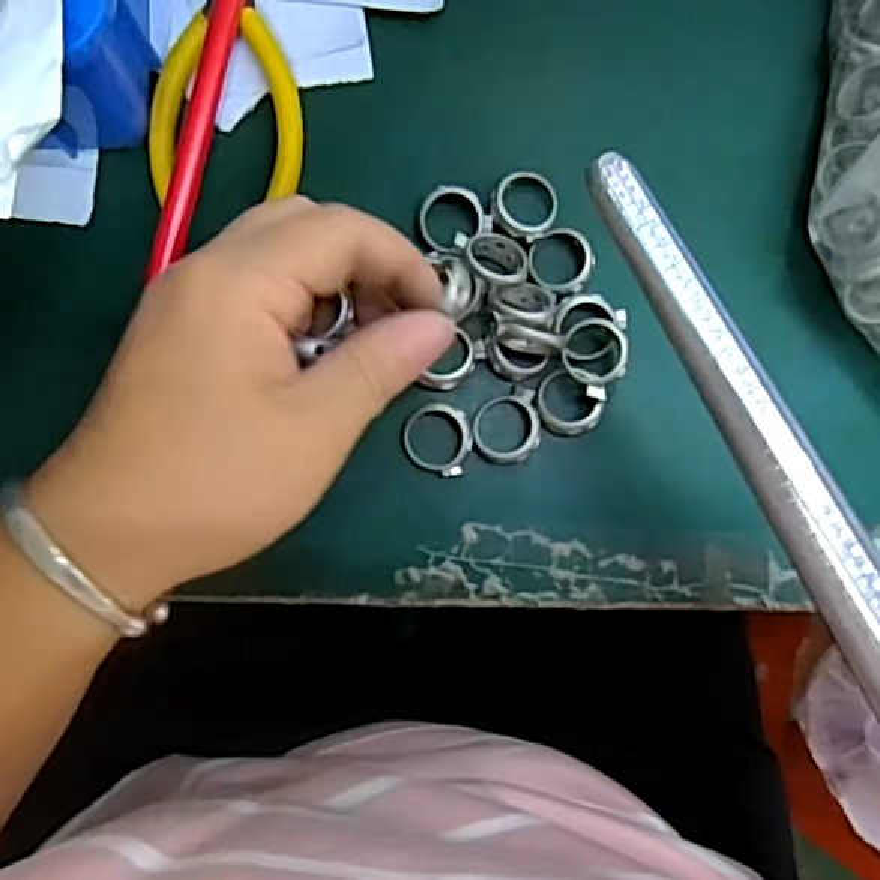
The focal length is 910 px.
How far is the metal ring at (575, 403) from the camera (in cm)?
29.0
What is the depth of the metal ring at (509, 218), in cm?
29.1
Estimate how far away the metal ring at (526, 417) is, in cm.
29.0
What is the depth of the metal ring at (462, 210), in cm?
28.9
